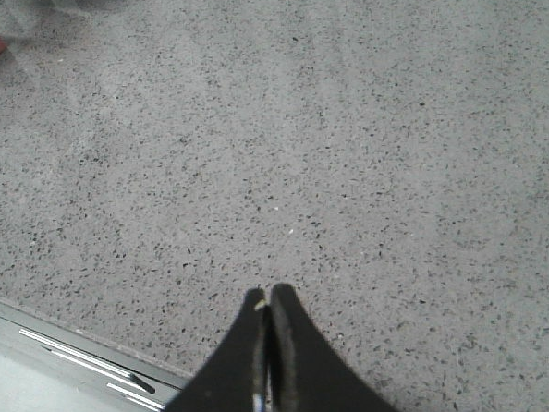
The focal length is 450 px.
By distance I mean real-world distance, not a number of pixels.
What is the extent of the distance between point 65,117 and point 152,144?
88mm

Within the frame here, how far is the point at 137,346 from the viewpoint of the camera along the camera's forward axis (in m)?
0.240

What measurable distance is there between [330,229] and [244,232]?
0.051m

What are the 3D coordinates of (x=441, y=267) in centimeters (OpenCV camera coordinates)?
(8.8, 3.2, 24.3)

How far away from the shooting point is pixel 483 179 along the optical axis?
271mm

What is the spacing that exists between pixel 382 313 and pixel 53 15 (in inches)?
17.20

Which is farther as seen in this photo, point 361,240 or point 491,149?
point 491,149

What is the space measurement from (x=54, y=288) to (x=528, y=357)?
0.252 m

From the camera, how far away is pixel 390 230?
0.853 ft

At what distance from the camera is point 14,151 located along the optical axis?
34.5 cm

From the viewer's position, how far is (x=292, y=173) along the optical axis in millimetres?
295

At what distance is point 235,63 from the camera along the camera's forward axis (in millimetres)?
372

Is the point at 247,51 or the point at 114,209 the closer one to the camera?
the point at 114,209

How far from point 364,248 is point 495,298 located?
2.69 inches

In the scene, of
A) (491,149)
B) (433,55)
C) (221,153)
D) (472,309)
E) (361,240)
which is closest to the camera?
(472,309)

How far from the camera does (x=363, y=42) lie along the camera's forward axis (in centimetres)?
36.3

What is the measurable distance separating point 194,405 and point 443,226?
0.717ft

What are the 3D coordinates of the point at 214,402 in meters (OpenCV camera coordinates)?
(-0.009, 0.029, 0.067)

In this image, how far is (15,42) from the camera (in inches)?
17.30

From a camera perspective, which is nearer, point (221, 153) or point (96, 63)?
point (221, 153)

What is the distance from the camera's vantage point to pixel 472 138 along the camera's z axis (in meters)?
0.291

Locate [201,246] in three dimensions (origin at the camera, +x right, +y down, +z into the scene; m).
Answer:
(-0.044, 0.024, 0.272)

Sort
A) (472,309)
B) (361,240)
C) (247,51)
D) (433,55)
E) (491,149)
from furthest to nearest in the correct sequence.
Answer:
(247,51), (433,55), (491,149), (361,240), (472,309)
